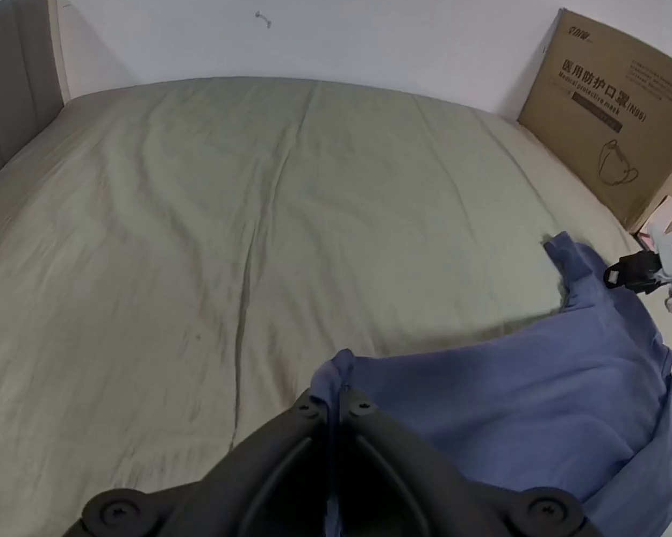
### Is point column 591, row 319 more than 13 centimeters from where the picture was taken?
Yes.

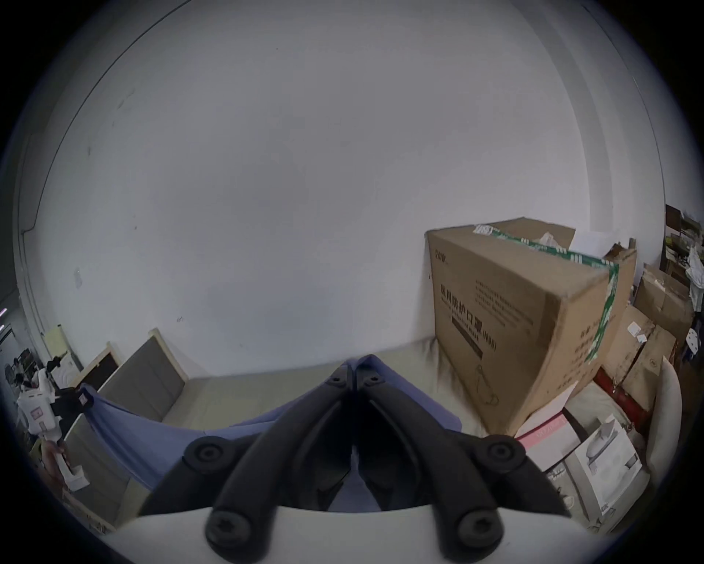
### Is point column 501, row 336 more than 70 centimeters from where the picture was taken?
No.

